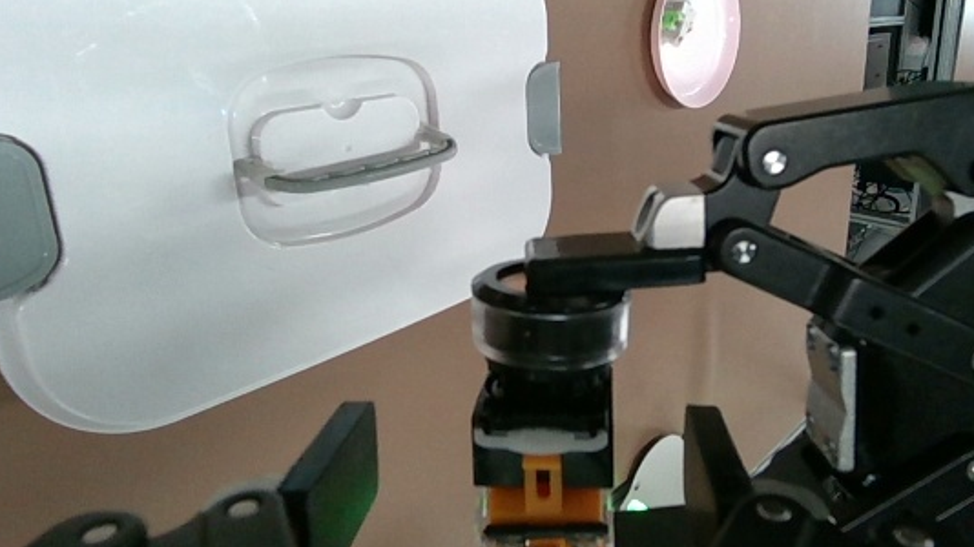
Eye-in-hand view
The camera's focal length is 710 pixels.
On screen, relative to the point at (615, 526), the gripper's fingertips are higher.
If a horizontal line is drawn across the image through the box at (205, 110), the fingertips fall below it.
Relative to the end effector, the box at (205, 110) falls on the left.
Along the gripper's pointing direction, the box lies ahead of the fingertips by 17 centimeters.
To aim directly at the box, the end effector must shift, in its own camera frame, up.
